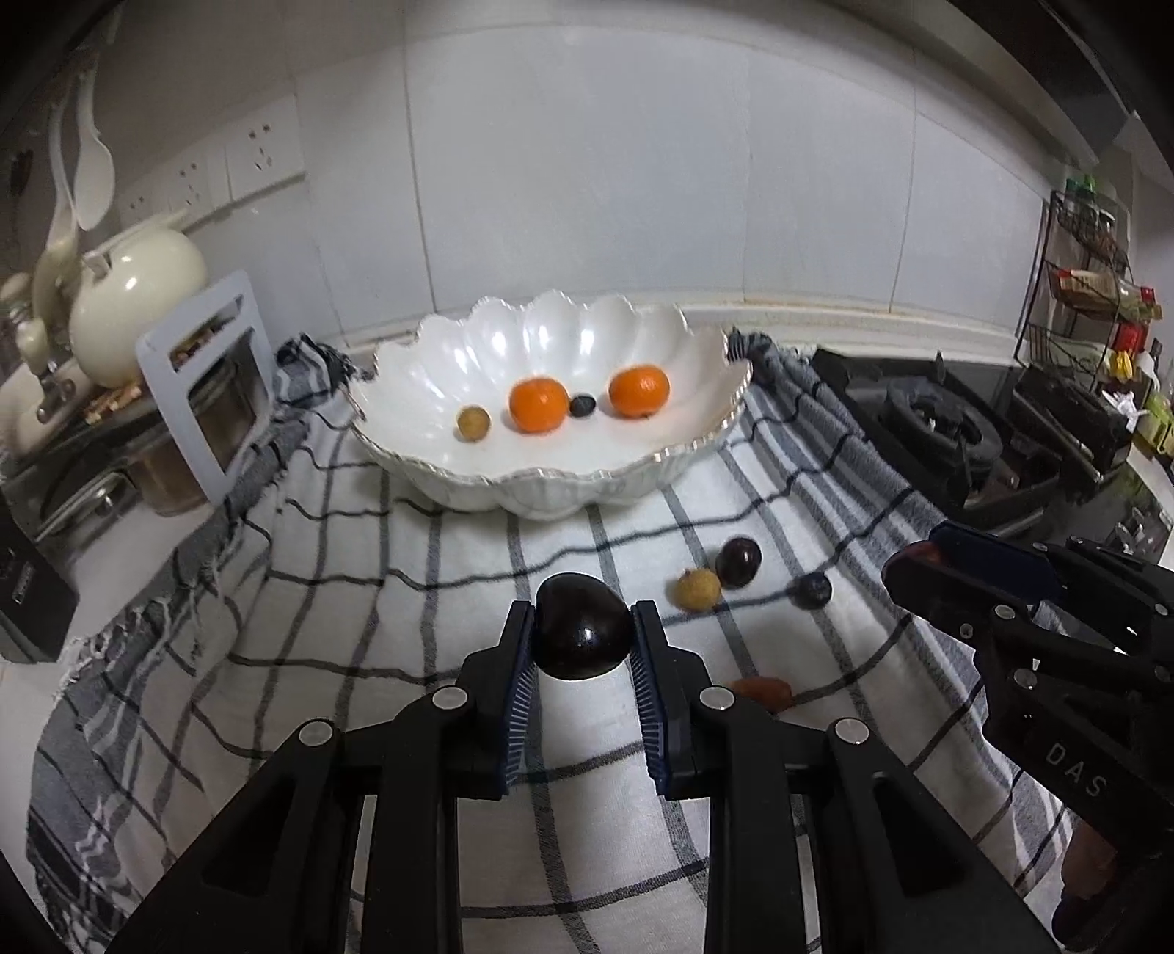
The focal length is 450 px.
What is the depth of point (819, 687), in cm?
18.9
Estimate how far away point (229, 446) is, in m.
0.32
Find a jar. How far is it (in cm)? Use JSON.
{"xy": [211, 381], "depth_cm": 28.6}
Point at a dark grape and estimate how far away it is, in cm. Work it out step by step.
Location: (738, 561)
Opposite edges: (725, 588), (750, 537)
Size in the image = sqrt((750 - 725)^2 + (588 - 537)^2) = 57 px
Actual size: about 3.1 cm
Distance from the camera = focal length * actual size / size in the image = 450 * 3.1 / 57 = 24.5 cm
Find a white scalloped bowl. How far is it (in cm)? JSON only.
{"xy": [682, 448], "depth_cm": 22.1}
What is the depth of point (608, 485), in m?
0.23
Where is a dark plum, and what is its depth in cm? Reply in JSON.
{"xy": [582, 635], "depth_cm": 11.0}
